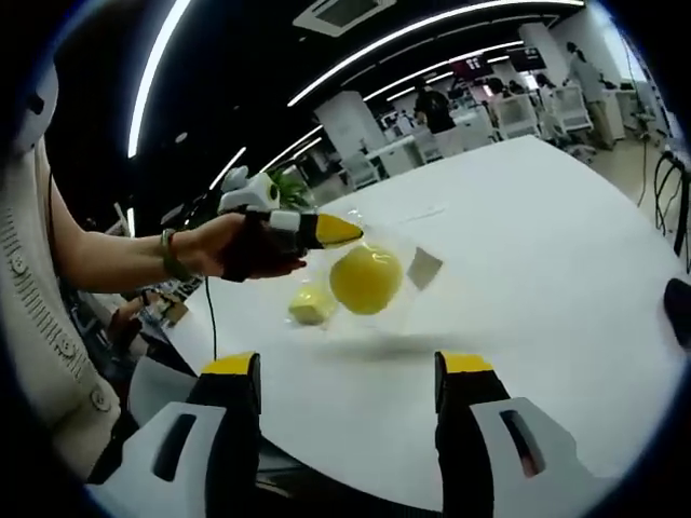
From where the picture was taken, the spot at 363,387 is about 245 mm away.
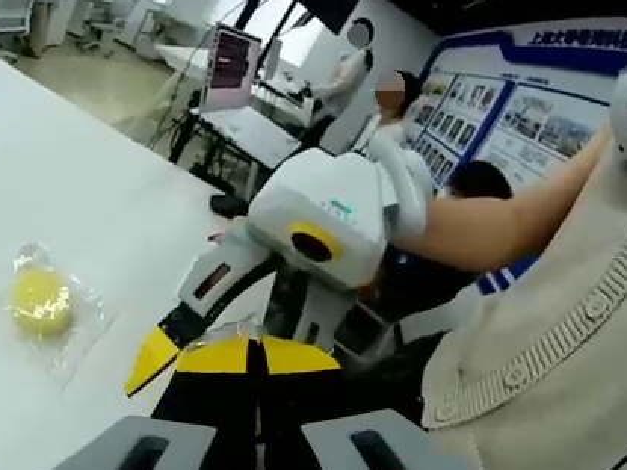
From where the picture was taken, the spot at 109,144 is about 603 mm away.
